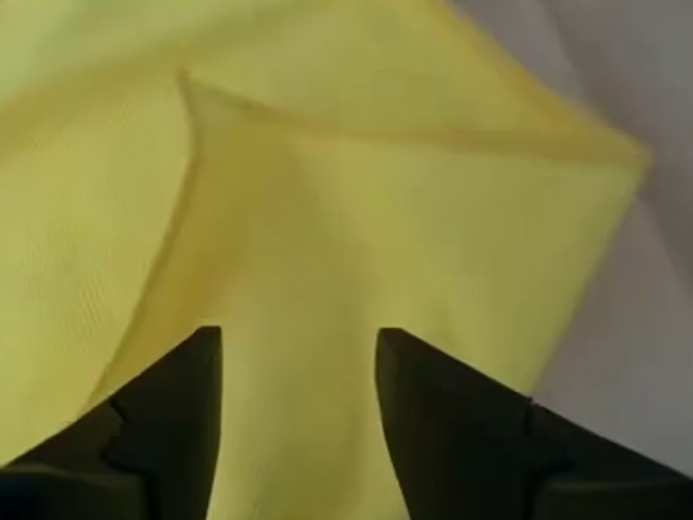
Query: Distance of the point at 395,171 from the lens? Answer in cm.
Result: 17.9
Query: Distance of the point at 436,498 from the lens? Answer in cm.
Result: 8.4
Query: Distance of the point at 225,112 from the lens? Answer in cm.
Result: 19.7
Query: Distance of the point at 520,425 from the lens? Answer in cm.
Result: 7.2
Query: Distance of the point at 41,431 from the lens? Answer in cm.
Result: 16.1
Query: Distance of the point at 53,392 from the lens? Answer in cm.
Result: 16.5
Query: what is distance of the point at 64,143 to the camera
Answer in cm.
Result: 20.4
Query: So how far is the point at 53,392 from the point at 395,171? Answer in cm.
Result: 12.1
